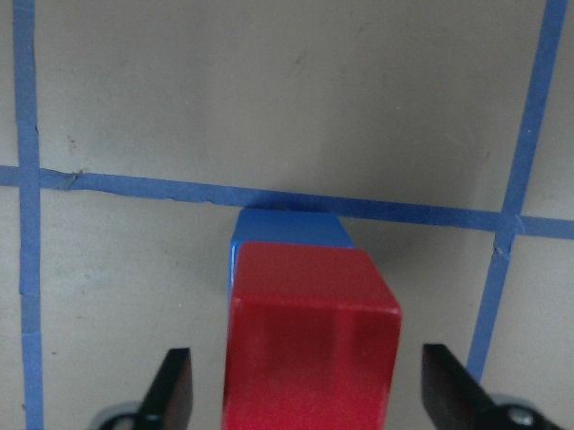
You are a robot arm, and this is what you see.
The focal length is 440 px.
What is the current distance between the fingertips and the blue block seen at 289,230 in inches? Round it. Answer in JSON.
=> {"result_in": 2}
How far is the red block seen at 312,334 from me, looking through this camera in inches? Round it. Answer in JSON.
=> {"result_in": 5}
